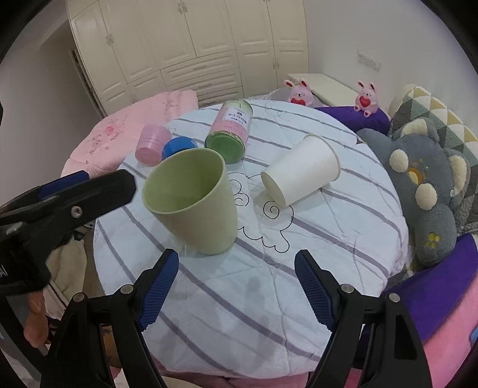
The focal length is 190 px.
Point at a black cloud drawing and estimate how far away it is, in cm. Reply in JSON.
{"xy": [263, 221], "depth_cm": 22.5}
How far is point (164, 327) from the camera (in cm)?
15.6
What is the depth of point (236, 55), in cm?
138.9
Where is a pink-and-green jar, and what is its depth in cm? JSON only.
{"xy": [231, 131], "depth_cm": 25.8}
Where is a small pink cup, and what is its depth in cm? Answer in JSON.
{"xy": [149, 143], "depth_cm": 30.7}
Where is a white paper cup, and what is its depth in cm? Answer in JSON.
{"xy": [302, 173], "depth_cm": 19.8}
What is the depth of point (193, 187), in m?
0.202
